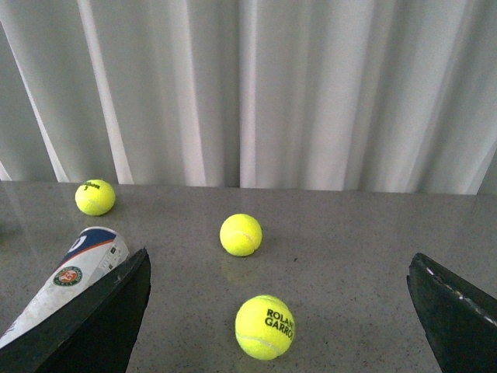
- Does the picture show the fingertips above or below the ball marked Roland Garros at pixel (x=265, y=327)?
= above
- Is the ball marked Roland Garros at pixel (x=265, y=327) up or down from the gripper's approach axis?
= down
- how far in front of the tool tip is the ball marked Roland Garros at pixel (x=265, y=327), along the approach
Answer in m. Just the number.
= 0.138
